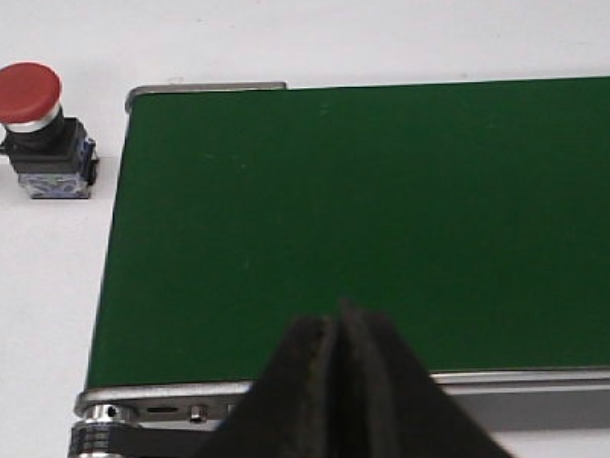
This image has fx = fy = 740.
What's the camera depth reading for the spot at (x=292, y=425)? Round it. 8 centimeters
What's the camera depth reading for the spot at (x=54, y=260)? Round it. 40 centimeters
What's the camera depth reading for the spot at (x=370, y=227)? Round it. 32 centimeters
What's the camera depth reading for the spot at (x=245, y=306)? Round it. 31 centimeters
What's the camera depth reading for the spot at (x=364, y=338)? Round it. 11 centimeters
What's the camera depth reading for the spot at (x=73, y=352)? Round it. 37 centimeters
Could you estimate how far the spot at (x=423, y=344) is from the camera? Round it. 29 centimeters
Can you measure the spot at (x=54, y=260) to the spot at (x=423, y=344)? Round it. 21 centimeters
